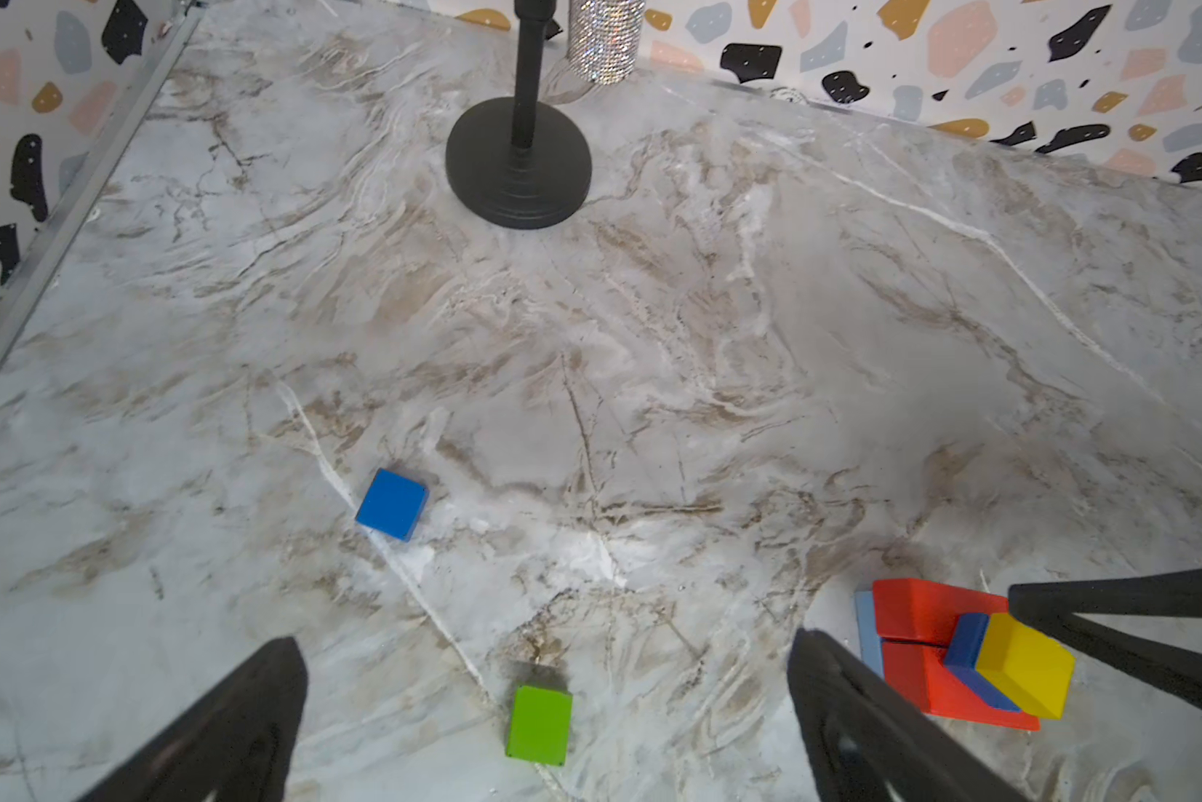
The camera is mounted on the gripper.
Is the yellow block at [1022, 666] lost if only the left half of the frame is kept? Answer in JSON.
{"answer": "yes"}
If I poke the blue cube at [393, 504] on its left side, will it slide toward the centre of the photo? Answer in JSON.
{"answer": "yes"}
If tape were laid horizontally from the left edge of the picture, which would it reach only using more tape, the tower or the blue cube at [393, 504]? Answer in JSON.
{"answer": "the tower"}
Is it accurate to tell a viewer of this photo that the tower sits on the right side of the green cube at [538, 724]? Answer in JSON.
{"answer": "yes"}
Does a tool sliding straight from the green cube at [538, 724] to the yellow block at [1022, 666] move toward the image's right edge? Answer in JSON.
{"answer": "yes"}
